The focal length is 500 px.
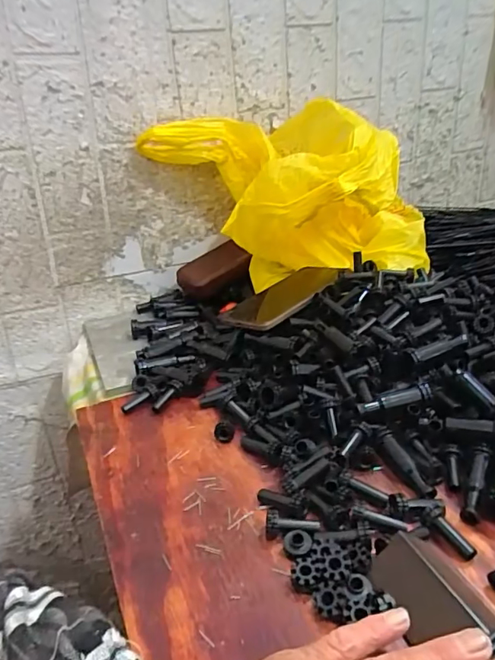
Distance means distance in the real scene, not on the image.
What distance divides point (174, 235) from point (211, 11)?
279mm

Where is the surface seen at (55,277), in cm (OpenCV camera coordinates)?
(-25.9, -7.1, 67.3)

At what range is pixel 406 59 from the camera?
0.72 metres

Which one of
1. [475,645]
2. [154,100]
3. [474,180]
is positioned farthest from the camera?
[474,180]

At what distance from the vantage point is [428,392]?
1.366 ft

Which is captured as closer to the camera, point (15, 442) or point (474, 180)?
point (15, 442)

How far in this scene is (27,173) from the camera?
2.000ft

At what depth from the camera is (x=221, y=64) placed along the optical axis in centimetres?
63.3

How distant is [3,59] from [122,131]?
0.15 meters

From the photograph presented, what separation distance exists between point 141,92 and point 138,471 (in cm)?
46.4

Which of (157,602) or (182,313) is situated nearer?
(157,602)

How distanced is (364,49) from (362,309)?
0.39m

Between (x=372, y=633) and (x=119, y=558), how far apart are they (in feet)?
0.56

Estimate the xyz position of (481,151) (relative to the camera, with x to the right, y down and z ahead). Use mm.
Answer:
(401, -306, 851)

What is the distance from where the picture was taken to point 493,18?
2.489ft

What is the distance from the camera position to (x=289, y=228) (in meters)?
0.62

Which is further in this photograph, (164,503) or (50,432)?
(50,432)

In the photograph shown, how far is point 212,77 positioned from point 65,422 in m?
0.53

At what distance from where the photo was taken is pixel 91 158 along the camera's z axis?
63.0cm

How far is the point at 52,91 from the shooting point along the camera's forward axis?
593 millimetres

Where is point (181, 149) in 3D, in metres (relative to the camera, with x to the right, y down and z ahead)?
(-0.084, -0.230, 0.636)

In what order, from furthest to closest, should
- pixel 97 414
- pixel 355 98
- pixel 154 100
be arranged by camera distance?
pixel 355 98
pixel 154 100
pixel 97 414

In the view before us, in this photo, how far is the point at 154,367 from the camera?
0.55m
